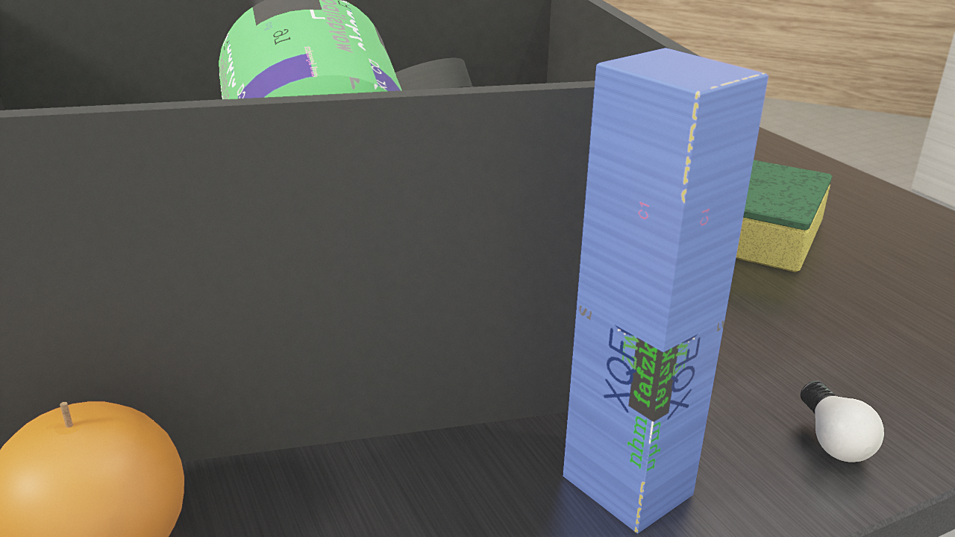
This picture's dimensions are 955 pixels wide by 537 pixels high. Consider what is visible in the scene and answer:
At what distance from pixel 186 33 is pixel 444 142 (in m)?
0.279

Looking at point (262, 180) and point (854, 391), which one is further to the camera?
point (854, 391)

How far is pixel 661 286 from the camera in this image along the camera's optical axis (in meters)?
0.309

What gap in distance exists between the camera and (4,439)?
1.223ft

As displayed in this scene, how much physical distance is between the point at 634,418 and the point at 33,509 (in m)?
0.224

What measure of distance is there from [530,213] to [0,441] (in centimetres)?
25.3

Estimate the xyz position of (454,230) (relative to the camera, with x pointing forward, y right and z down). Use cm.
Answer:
(37.2, -1.0, -1.7)

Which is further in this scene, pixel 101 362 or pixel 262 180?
pixel 101 362

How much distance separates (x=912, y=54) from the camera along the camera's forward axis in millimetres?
2808

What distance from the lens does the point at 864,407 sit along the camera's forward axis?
0.395 meters

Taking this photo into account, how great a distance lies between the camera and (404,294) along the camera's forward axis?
0.382m

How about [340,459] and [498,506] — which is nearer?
[498,506]

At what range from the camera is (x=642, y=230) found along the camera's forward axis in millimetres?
308

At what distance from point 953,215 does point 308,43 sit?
53.2 centimetres

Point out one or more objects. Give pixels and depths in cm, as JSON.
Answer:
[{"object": "sponge", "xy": [782, 215], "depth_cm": 56.3}]

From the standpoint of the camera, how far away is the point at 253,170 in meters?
0.340

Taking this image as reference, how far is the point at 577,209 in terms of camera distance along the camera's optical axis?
1.250 ft

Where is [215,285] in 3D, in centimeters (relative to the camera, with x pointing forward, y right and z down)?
(36.0, -11.1, 0.7)
